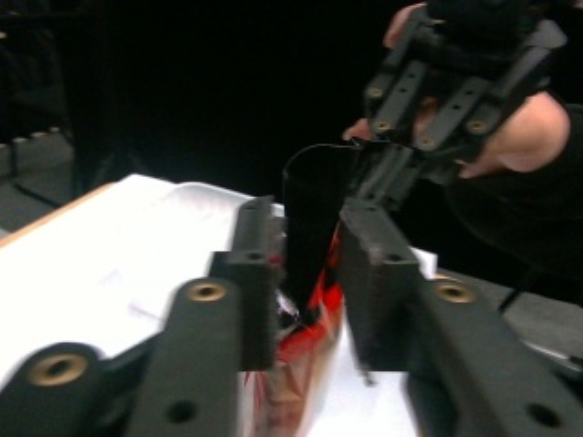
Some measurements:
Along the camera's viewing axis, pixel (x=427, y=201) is 1.136 metres out.
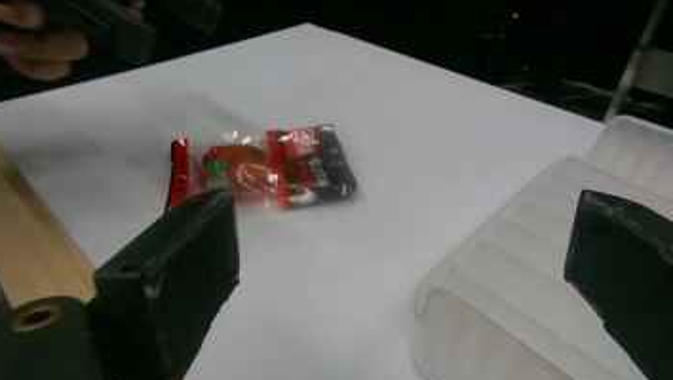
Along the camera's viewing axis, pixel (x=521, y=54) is 2.062 metres out.
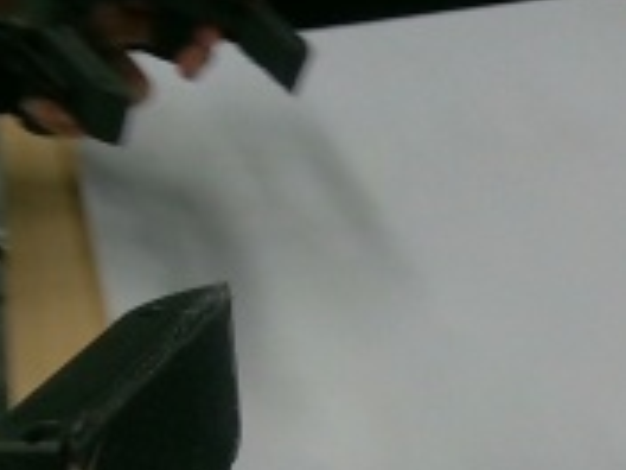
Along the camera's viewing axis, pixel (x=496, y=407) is 0.345 metres out.
